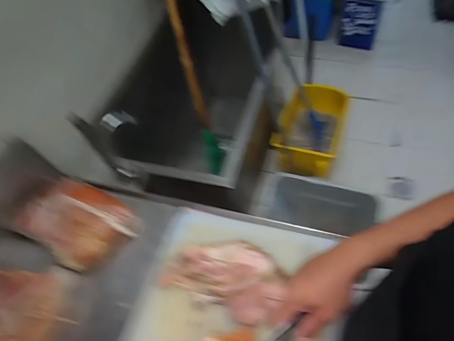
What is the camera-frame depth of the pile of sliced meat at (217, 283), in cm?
58.6
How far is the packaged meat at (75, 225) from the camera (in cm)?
65.9
